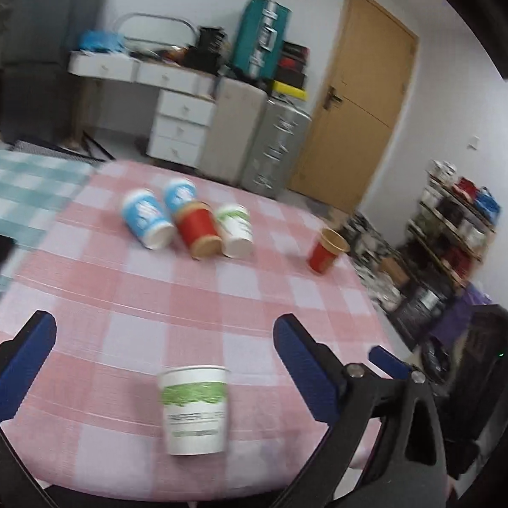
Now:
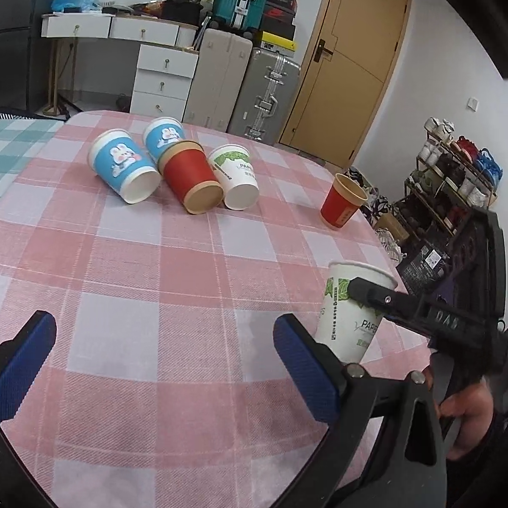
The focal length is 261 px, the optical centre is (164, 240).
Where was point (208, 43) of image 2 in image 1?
[225, 93]
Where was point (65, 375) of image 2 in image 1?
[98, 367]
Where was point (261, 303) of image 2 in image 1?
[245, 330]
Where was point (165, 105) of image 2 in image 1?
[181, 150]
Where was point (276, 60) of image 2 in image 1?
[287, 110]
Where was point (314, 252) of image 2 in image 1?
[296, 294]
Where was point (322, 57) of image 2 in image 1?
[331, 105]
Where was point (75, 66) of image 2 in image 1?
[99, 104]
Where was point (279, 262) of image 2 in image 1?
[265, 301]
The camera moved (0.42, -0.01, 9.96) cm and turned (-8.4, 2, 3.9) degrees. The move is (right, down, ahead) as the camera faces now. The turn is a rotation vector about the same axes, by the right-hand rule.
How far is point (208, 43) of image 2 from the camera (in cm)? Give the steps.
In image 1: (225, 93)
Lens distortion: too large to triangulate
Depth ≈ 128.1 cm
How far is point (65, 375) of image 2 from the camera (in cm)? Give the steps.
In image 1: (98, 367)
Lens distortion: too large to triangulate
Depth ≈ 18.0 cm
